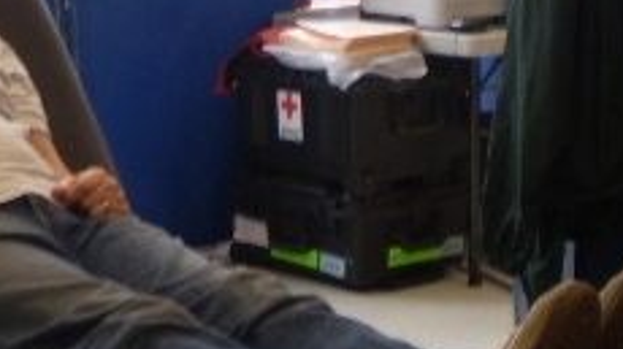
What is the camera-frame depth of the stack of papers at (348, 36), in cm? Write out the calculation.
Edge pixels: (278, 38), (416, 38)
Real size across the line of sight: about 30.6 cm
Size in pixels = 416 - 278 = 138 px
Focal length: about 1960 px
Distance from the camera = focal length * real size / size in pixels = 1960 * 30.6 / 138 = 434.6 cm
